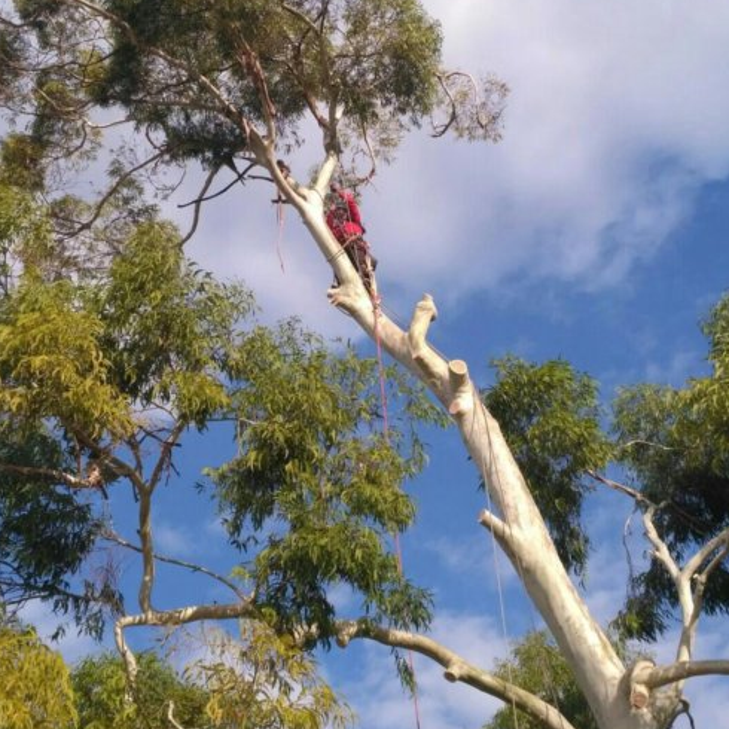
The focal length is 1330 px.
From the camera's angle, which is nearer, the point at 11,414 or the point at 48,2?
the point at 11,414

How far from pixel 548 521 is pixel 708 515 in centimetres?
134

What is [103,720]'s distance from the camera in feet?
24.8

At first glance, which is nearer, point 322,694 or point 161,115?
point 322,694

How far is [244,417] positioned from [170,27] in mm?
4453

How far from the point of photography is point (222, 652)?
7434mm

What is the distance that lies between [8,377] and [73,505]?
100 centimetres

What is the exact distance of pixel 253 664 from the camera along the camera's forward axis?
7.39 m

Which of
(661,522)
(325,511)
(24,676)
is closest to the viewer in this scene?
(24,676)

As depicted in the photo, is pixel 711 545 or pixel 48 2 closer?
pixel 711 545

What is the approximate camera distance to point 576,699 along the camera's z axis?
10561 mm

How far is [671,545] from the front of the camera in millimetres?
10589

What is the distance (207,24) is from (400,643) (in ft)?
19.3

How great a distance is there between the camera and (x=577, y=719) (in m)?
10.3

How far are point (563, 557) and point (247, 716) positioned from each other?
3.48 metres

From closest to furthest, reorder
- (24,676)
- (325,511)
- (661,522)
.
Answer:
(24,676) → (325,511) → (661,522)

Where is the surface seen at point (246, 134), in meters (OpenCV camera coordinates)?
(-1.05, -2.04, 11.75)

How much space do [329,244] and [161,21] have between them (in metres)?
2.67

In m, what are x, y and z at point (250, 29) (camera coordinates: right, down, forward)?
(-0.98, -2.89, 11.37)

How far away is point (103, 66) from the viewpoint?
40.2 feet

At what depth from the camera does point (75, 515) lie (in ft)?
28.9

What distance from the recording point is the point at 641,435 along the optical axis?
10614mm

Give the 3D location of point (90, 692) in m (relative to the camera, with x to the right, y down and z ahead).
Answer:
(-1.64, 1.96, 8.05)
